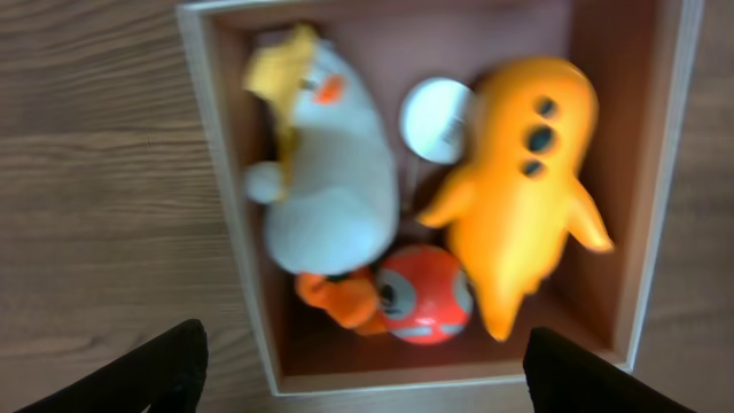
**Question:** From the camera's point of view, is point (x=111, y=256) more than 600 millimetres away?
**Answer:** no

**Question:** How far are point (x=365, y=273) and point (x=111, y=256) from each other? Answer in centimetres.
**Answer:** around 20.0 centimetres

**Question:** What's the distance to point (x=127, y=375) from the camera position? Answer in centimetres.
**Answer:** around 6.5 centimetres

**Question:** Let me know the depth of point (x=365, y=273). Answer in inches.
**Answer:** around 8.2 inches

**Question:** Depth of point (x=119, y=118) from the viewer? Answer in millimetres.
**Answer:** around 241 millimetres

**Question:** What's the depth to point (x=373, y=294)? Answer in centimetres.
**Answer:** around 20.2 centimetres

